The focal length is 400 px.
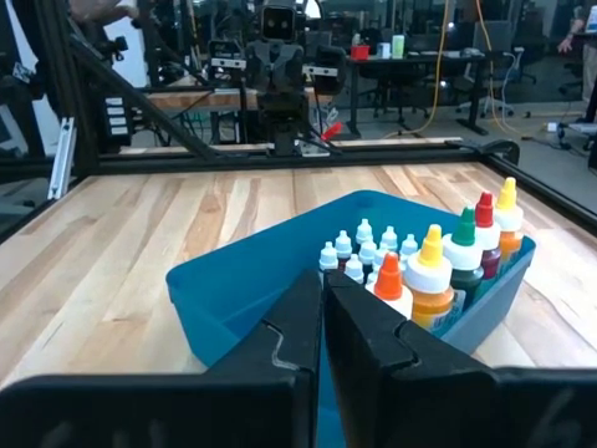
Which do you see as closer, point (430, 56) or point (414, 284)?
point (414, 284)

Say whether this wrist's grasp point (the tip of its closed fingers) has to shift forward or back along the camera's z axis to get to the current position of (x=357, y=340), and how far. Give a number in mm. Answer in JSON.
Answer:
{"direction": "back", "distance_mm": 36}

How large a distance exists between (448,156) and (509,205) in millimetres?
490

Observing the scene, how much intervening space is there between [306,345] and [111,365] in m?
0.29

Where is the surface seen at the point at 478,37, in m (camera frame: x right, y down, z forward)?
(1.516, -1.569, 3.424)

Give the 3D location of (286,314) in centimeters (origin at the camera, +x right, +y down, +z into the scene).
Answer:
(-0.2, 1.7, 7.7)

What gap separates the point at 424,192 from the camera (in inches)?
24.59

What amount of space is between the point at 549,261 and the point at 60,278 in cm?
53.2

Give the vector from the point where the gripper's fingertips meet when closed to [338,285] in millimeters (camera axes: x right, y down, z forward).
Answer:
(1, -5, -16)

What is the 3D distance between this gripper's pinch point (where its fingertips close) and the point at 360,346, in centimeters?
3.7

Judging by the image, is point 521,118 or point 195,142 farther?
point 521,118

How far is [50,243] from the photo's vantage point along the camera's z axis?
0.51 meters

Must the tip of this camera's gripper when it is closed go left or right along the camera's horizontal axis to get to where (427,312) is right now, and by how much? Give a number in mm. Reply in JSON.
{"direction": "right", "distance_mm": 72}

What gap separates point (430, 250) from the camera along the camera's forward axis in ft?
0.80

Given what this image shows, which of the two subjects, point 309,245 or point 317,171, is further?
point 317,171

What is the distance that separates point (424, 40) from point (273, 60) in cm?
317.5

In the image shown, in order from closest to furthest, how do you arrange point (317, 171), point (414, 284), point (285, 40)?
point (414, 284)
point (285, 40)
point (317, 171)

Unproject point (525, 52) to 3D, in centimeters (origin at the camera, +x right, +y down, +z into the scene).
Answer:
(206.7, -155.8, 369.7)

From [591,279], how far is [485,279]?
0.19m

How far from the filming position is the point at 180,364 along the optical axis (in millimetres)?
299

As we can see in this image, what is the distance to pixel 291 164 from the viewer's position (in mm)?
768

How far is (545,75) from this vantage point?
3847 mm

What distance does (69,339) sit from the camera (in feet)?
1.08

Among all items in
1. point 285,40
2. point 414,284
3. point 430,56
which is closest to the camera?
point 414,284

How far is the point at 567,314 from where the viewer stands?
361 millimetres

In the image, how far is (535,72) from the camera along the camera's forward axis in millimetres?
3831

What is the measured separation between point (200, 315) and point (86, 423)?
0.799 ft
